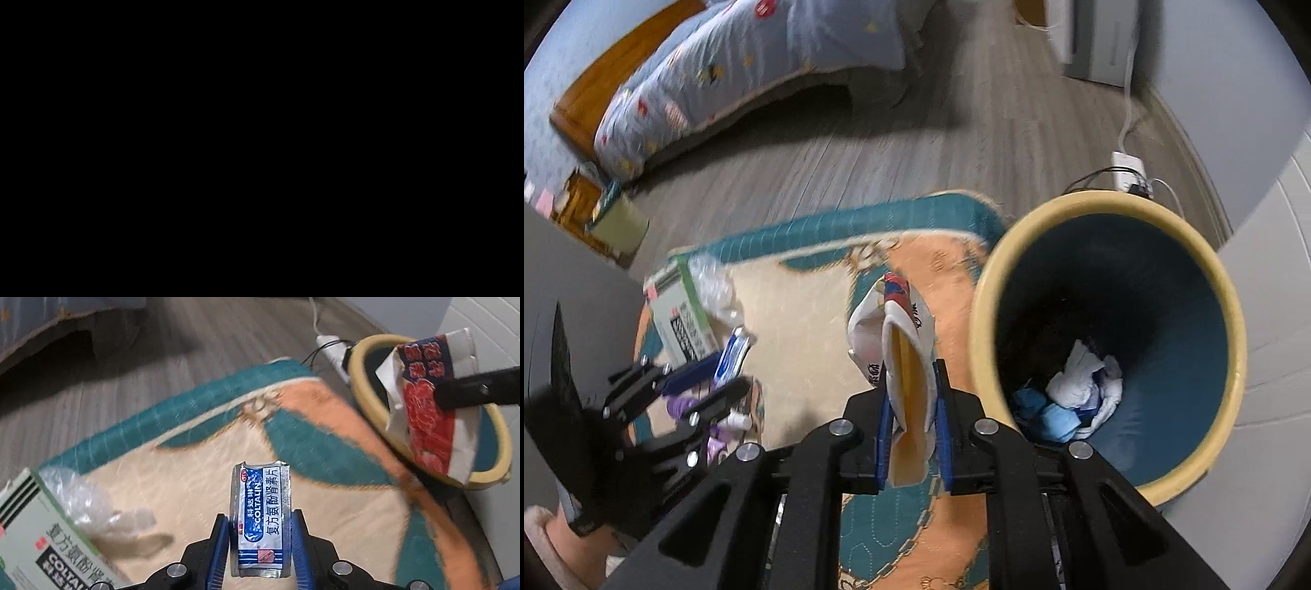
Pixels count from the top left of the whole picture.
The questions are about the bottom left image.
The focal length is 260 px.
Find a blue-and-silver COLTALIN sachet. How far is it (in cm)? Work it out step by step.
Location: (263, 490)
Opposite edges: (261, 464), (261, 577)
Size in the image = 577 - 464 = 113 px
Physical size ≈ 5.4 cm
Distance = focal length * physical size / size in the image = 260 * 5.4 / 113 = 12.4 cm
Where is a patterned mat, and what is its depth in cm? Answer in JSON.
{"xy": [345, 497], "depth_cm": 20.9}
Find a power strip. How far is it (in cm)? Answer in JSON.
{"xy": [328, 344], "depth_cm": 69.4}
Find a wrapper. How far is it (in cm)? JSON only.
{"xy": [424, 414], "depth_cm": 14.7}
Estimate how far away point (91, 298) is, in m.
0.489
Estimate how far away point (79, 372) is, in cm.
66.3
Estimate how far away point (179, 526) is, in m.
0.197
